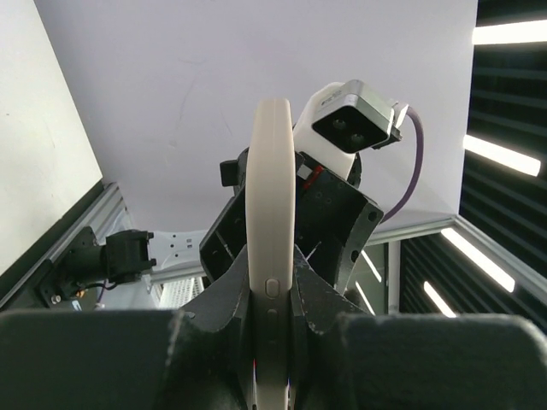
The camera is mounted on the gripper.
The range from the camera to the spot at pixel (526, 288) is 761 millimetres.
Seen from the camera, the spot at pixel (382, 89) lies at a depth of 817 millimetres.
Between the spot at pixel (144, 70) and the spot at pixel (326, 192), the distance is 666 millimetres.
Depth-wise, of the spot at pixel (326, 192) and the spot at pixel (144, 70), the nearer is the spot at pixel (326, 192).
